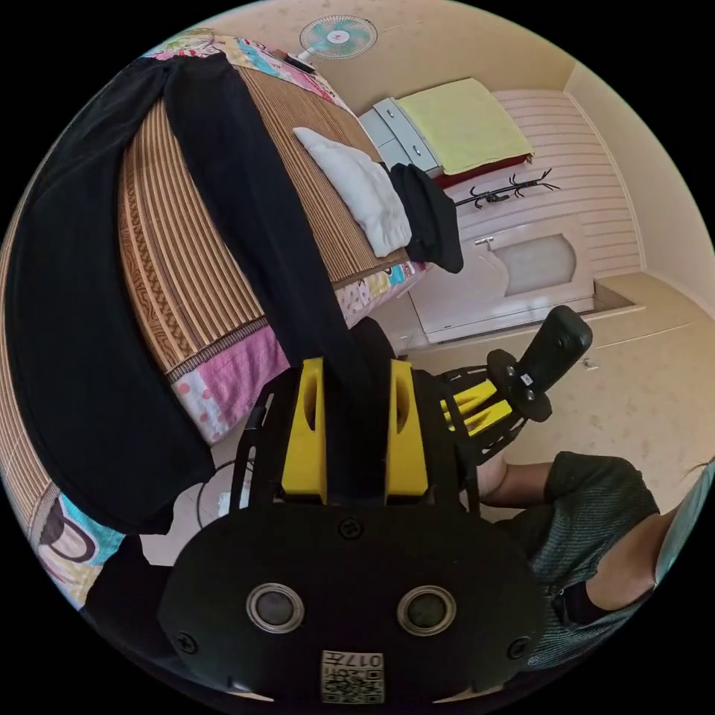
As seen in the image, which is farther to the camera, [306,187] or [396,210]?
[396,210]

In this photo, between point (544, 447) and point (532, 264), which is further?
point (532, 264)

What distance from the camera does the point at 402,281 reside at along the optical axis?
0.583m

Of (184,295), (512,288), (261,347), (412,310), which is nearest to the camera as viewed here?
(184,295)

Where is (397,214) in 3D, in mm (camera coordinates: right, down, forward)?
(100, -426, 502)

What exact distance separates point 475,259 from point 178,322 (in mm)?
2340

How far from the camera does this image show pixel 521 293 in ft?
5.714

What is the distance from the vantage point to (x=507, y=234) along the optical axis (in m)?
1.494

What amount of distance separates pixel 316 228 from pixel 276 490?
378 mm

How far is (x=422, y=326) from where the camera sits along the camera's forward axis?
2.482 metres

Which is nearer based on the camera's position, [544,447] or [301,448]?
[301,448]

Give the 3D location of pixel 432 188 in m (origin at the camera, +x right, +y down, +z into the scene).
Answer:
(0.238, -0.596, 0.537)

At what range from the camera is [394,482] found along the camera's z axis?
0.206ft

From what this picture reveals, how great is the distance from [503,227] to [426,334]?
1499 mm

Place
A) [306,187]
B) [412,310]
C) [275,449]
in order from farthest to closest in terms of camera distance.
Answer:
[412,310]
[306,187]
[275,449]

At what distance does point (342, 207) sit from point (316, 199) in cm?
8.9

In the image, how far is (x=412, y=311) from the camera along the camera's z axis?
2.405m

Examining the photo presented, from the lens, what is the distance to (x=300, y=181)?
0.290 metres

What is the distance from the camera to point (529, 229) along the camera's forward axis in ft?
4.466

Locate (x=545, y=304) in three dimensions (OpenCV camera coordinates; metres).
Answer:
(1.946, -0.642, 1.665)

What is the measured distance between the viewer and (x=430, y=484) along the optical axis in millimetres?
62

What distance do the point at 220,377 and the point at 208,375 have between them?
14 millimetres

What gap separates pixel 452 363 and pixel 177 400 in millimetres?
1443
